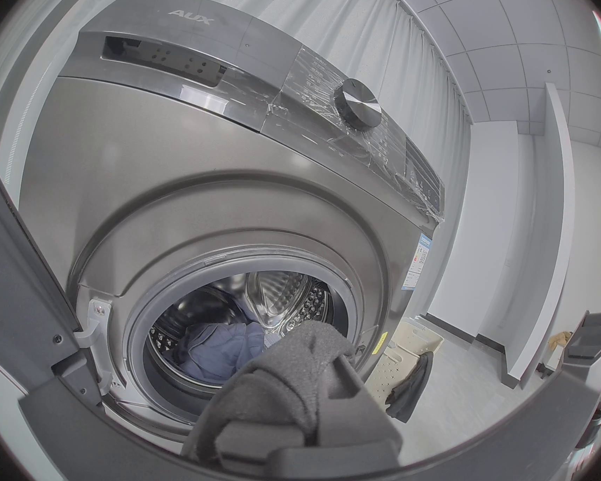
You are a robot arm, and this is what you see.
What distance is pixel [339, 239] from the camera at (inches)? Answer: Pixel [339, 239] sits about 8.4 inches away.
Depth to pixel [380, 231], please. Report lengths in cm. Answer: That's 22.9 centimetres.
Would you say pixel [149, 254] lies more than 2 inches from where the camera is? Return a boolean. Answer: True
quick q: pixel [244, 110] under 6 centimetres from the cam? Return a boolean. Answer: False
